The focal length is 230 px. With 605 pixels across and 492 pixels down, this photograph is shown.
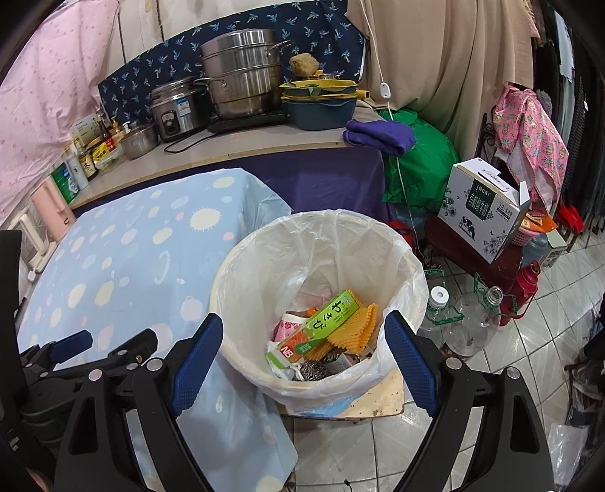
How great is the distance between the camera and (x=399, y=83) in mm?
693

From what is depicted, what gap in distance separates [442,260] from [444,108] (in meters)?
0.815

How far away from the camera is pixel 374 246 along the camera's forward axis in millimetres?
323

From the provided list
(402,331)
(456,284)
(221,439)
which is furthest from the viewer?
(456,284)

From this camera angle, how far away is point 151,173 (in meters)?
0.569

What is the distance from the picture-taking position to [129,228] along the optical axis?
0.420 m

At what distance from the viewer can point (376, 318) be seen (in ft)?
0.911

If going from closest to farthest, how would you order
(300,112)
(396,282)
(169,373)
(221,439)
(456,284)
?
(169,373) < (221,439) < (396,282) < (300,112) < (456,284)

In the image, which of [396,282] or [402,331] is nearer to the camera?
[402,331]

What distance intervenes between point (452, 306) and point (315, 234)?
488 mm

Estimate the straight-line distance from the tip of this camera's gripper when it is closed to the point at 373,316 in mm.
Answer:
176

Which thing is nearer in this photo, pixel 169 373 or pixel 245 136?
pixel 169 373

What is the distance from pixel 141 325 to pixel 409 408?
0.929 meters

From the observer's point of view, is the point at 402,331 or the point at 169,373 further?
the point at 402,331

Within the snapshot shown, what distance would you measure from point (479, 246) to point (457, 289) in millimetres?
564

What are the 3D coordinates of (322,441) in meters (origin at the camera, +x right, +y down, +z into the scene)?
(0.068, 0.692, 0.664)

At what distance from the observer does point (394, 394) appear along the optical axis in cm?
37.0

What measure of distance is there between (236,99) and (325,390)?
808 millimetres

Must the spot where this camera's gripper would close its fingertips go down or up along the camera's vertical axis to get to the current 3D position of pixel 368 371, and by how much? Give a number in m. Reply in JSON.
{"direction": "down", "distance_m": 0.063}

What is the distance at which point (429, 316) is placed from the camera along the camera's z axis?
55.0 centimetres

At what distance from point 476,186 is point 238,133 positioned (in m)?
0.767

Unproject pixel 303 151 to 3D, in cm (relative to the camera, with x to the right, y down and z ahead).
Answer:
(-0.3, -30.1, 64.0)

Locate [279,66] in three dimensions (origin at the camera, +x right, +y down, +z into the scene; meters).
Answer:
(-0.083, -0.635, 0.601)

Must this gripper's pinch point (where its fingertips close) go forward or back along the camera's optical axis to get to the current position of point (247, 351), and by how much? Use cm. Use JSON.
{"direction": "forward", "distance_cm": 13.7}

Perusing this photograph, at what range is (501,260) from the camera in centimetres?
57.3

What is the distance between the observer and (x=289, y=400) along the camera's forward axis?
21.9 cm

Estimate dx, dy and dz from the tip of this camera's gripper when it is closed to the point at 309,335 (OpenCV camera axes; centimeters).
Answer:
(0.7, 9.1, 22.5)
